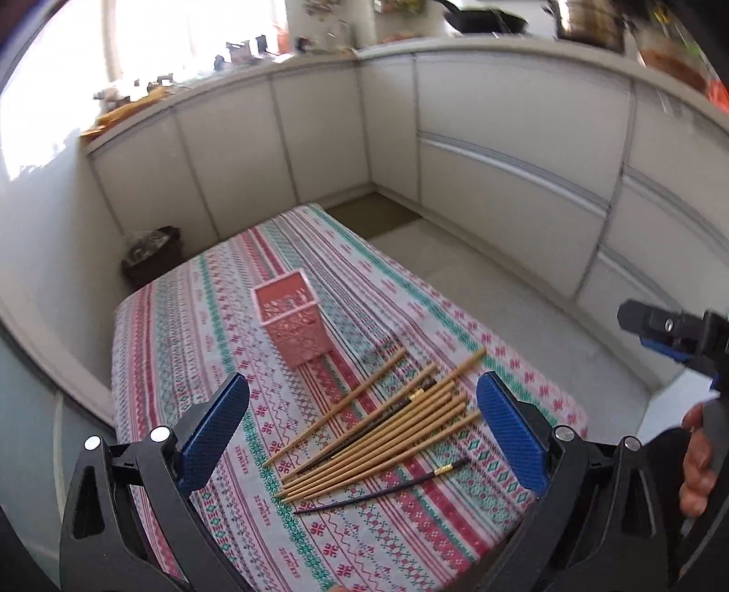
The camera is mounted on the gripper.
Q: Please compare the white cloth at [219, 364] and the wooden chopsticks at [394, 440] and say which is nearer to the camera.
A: The wooden chopsticks.
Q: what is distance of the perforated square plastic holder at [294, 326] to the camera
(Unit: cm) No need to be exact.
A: About 33 cm.
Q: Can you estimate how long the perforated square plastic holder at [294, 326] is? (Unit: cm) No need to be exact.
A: About 12 cm.
